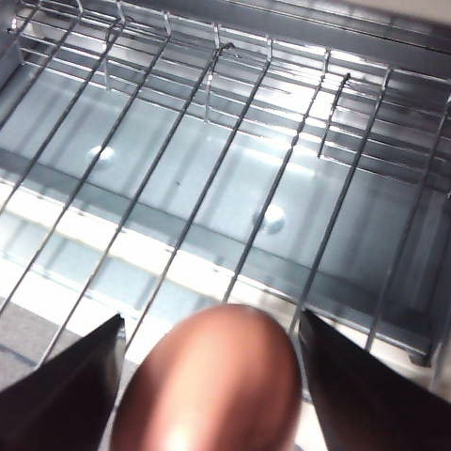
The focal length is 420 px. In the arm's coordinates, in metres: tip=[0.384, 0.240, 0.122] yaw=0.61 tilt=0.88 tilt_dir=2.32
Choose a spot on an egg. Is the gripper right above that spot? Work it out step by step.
Egg: at (209, 389)
Spot straight below the gripper: (214, 325)
Error right in the image ≈ 0.002 m
Error up in the image ≈ -0.020 m
Image right, in the arm's axes = (cos(yaw), sin(yaw)) = (cos(0.61), sin(0.61)) = (0.820, 0.573)
Image up, in the arm's axes = (-sin(yaw), cos(yaw)) = (-0.573, 0.820)
Move = error right × image right + error up × image up = 0.002 × (0.820, 0.573) + (-0.020) × (-0.573, 0.820) = (0.013, -0.015) m
Target = tip + move = (0.384, 0.240) + (0.013, -0.015) = (0.397, 0.225) m
Length of the move = √(0.013² + (-0.015)²) = 0.01985 m
Lined up (within 0.02 m)? 0.01985 < 0.02, so yes
